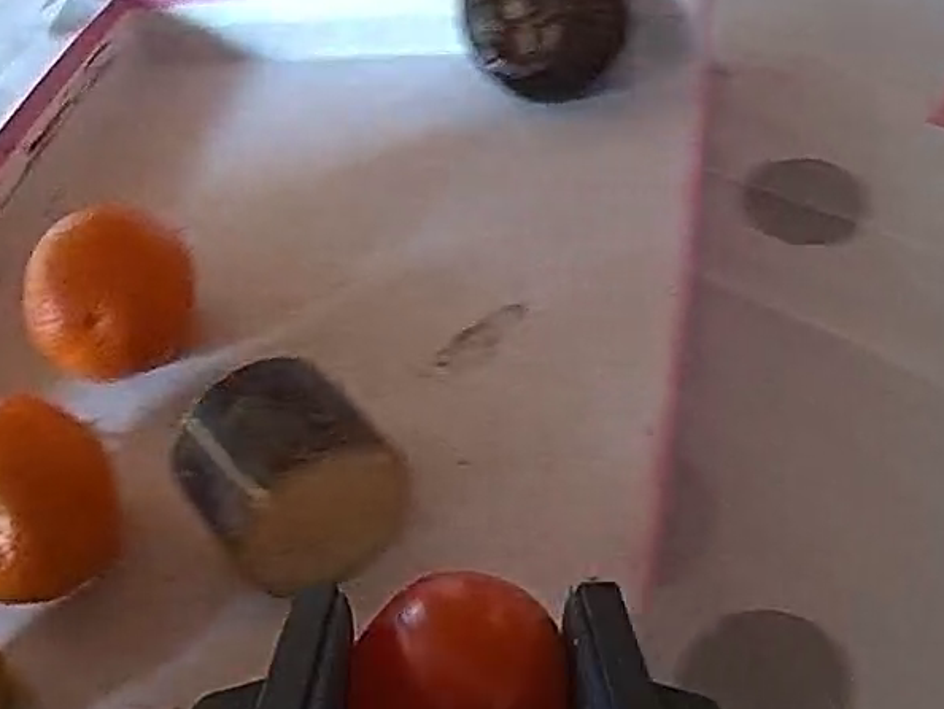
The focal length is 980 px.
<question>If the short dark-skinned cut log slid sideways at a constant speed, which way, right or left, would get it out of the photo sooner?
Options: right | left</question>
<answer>left</answer>
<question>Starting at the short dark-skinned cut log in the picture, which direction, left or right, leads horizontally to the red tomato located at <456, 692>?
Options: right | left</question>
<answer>right</answer>
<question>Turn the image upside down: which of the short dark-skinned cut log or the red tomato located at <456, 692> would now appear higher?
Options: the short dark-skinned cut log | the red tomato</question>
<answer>the red tomato</answer>
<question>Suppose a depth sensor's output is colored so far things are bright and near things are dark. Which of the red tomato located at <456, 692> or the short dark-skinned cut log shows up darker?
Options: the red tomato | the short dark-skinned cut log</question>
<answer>the red tomato</answer>
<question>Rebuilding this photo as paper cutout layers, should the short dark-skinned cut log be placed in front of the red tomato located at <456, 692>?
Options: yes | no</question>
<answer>no</answer>
